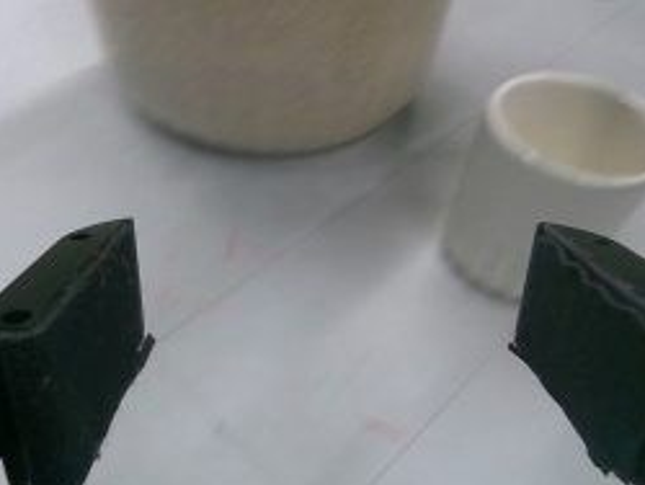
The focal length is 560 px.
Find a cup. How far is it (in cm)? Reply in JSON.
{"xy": [568, 150], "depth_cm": 22.4}
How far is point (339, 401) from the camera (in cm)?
20.3
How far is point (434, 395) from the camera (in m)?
0.207
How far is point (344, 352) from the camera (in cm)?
21.6
